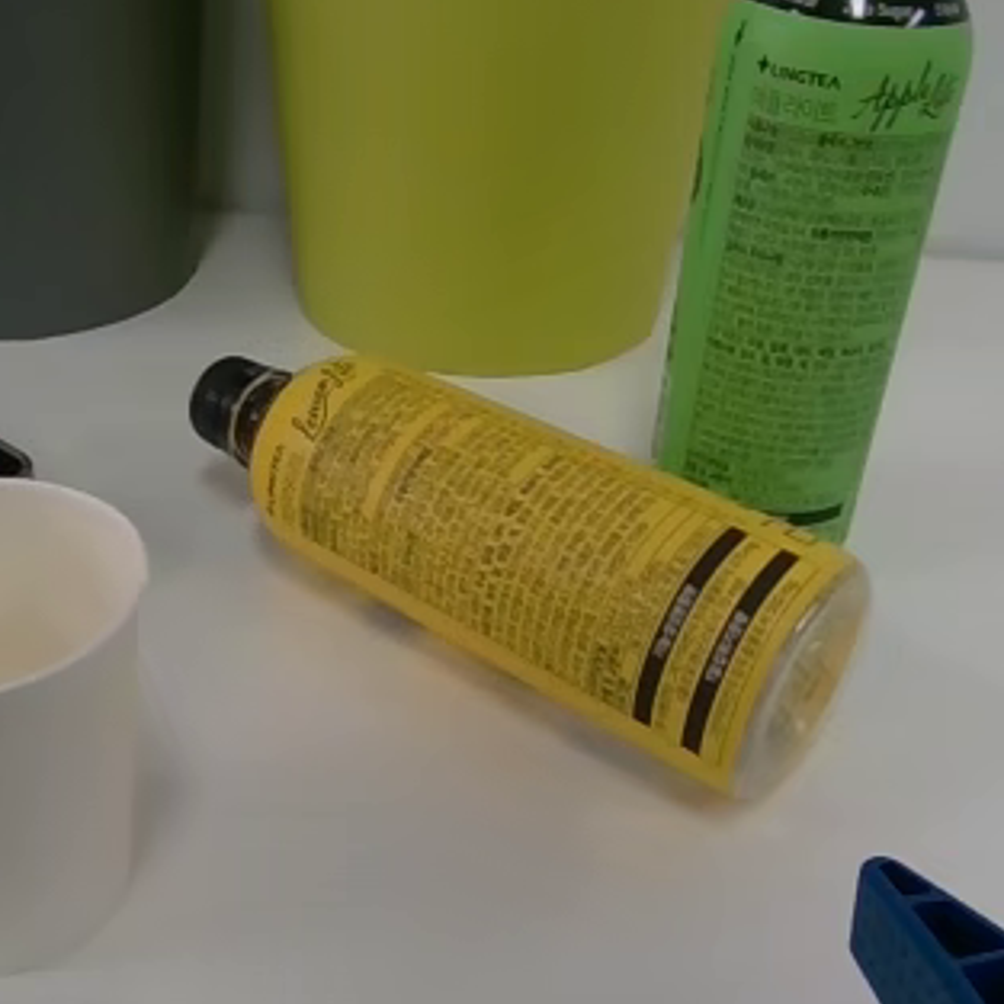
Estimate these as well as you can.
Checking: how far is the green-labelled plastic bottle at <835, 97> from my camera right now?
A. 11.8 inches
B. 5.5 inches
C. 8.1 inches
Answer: A.
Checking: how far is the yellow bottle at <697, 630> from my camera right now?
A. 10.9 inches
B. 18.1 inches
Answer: A.
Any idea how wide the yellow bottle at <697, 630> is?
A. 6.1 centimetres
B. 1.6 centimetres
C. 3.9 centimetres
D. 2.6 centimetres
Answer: A.
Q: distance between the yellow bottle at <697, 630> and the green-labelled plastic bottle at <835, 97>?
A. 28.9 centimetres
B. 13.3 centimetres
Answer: B.
